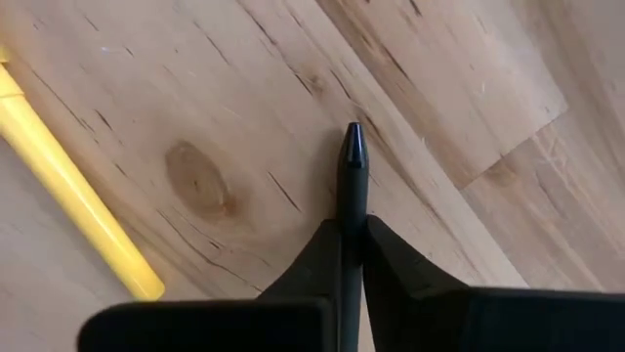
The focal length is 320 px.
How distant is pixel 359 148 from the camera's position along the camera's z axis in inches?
3.03

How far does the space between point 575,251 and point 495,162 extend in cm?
4.4

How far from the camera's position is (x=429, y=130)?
7.8 cm

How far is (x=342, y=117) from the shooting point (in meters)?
0.074

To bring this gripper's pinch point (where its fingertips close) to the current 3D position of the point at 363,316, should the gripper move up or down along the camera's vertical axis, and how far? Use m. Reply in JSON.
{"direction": "down", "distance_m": 0.024}

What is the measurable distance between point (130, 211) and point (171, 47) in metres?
0.041

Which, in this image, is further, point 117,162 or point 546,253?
point 546,253

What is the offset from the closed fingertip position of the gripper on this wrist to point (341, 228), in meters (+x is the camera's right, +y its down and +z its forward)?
(-0.004, -0.005, -0.024)

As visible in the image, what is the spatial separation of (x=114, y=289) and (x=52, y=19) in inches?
2.51

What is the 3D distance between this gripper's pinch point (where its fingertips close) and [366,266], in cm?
2.5

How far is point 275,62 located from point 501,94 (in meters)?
0.055

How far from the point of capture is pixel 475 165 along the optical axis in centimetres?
8.2

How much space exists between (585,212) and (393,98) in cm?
7.0

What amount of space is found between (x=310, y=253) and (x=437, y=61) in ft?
0.177

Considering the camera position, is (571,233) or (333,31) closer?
(333,31)

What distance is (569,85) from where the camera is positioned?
0.256 ft

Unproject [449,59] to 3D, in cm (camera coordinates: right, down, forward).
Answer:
(3.0, -2.7, 7.3)

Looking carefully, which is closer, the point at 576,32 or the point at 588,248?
the point at 576,32

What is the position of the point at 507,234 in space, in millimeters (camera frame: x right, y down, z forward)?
(55, 17, 91)

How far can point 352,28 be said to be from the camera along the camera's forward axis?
2.68 inches

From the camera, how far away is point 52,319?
82 mm

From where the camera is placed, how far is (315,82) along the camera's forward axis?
2.79 inches

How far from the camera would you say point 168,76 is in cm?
6.7

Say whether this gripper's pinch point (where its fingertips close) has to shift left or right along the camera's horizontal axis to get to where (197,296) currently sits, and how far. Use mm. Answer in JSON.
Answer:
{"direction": "left", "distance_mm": 44}

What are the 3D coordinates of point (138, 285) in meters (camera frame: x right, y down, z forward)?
(-0.047, 0.028, 0.081)
